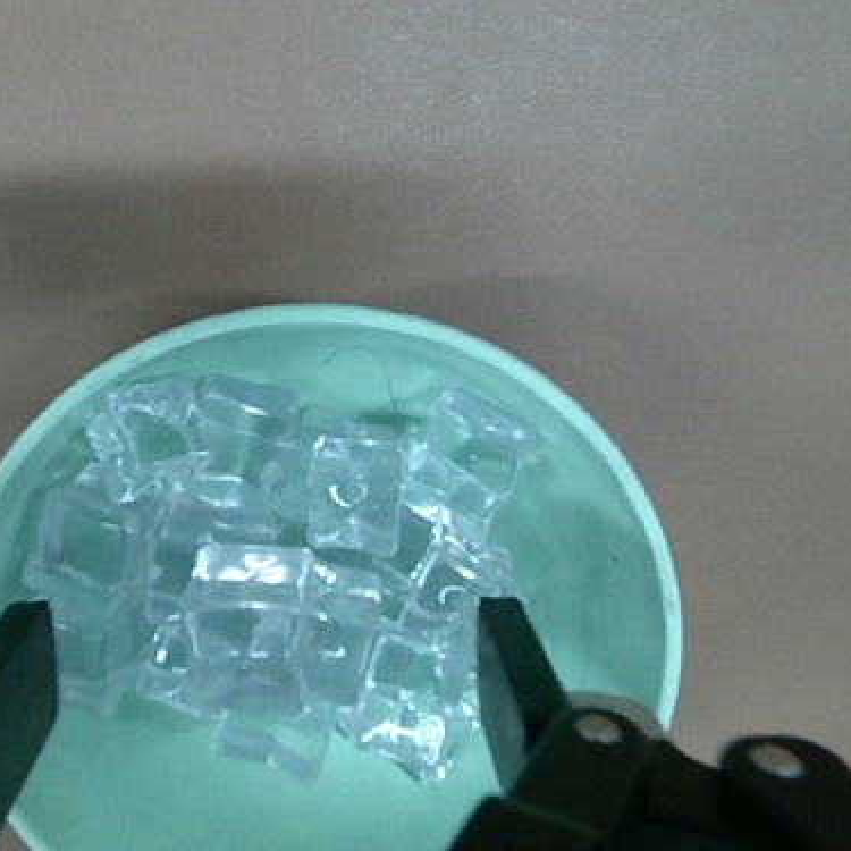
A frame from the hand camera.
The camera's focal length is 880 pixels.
**Question:** What direction, left or right, puts the gripper in line with the green bowl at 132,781? Reply in plain English.
**Answer:** Easy: left.

**Question:** How far does the arm still need to advance before the fingertips are even with the green bowl? Reply in plain English.
**Answer:** About 0.023 m, forward only.

**Question:** For alignment with the ice cube at 87,557, how should the TCP move sideways and vertically in the tool frame? Reply in plain English.
**Answer:** Just 0.039 m left and 0.005 m up.

**Question:** What forward advance puts the fingertips level with the ice cube at 87,557? Reply in plain English.
**Answer:** Still 0.023 m.

